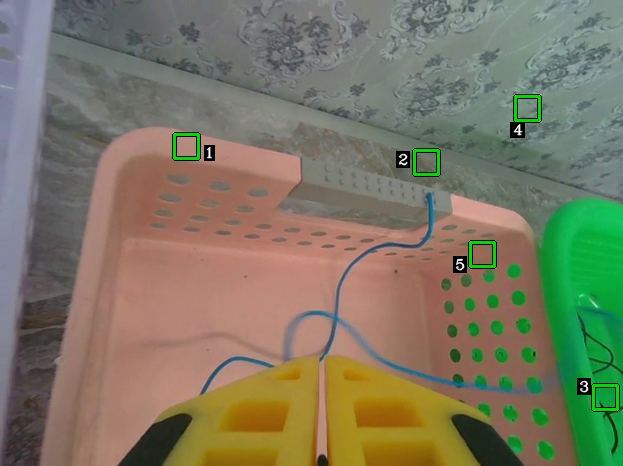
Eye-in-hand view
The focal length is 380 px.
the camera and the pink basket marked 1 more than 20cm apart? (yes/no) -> No.
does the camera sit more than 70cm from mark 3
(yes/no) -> No.
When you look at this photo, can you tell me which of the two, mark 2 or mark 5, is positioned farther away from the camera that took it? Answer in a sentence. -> Between mark 2 and mark 5, the greater distance from the camera belongs to mark 2.
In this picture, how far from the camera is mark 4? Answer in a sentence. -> The distance from the camera to mark 4 is 30.0cm.
